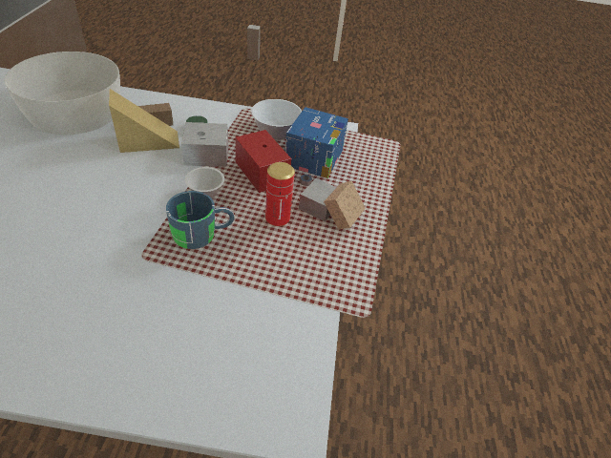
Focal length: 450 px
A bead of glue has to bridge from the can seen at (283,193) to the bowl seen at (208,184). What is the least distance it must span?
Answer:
~104 mm
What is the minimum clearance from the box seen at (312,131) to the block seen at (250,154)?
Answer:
~22 mm
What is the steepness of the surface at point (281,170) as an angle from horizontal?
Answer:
~0°
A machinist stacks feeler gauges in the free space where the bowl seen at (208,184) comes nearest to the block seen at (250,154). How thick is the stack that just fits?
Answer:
~66 mm
